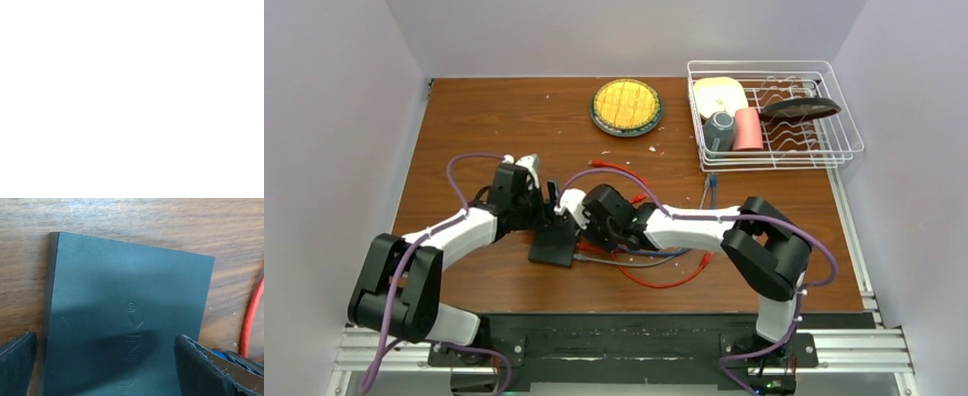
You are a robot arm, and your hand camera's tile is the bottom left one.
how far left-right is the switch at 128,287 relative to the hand right by 1.4 centimetres
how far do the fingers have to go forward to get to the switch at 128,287 2.1 centimetres
